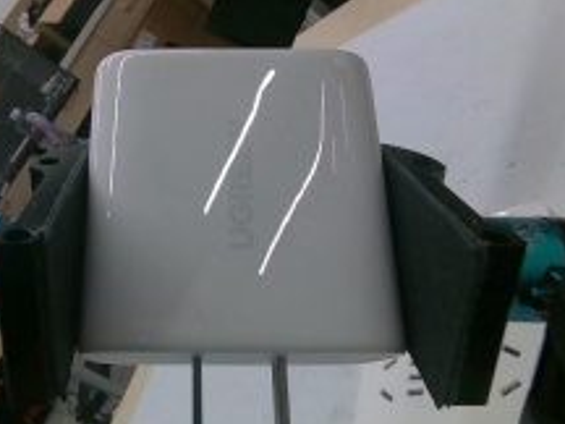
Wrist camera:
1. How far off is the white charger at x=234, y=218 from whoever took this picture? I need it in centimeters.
It's 8.0 cm away.
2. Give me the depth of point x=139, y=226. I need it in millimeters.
77 mm, roughly.
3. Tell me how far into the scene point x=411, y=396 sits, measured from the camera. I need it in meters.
It's roughly 0.242 m from the lens.
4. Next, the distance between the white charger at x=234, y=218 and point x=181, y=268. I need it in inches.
That's roughly 0.4 in.
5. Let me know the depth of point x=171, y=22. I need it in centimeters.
Approximately 254.9 cm.
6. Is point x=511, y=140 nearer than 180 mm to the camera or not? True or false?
False
